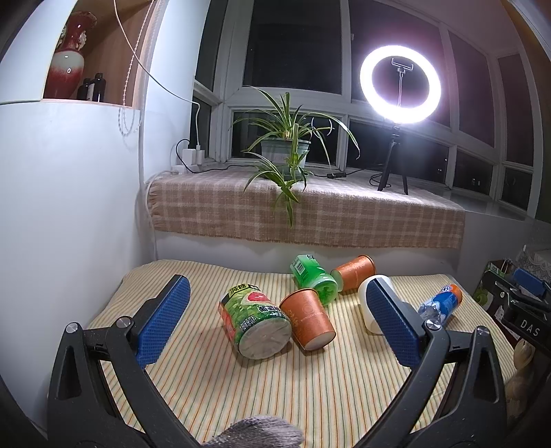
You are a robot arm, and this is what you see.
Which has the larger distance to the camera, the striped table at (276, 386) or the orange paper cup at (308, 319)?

The orange paper cup

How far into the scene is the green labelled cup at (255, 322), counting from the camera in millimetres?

233 millimeters

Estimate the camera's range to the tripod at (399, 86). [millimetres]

461 millimeters

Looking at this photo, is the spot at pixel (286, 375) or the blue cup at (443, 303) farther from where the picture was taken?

The blue cup at (443, 303)

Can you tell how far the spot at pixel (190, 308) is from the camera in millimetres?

341 millimeters

